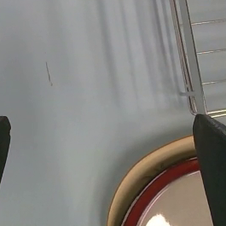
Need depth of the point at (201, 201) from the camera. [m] About 0.330 meters.
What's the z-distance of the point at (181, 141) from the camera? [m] 0.322 meters or so.
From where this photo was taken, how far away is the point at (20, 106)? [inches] Roughly 13.0 inches from the viewpoint.
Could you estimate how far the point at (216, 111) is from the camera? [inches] 13.6 inches.
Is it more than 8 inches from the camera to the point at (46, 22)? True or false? True
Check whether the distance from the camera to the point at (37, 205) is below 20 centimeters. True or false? False
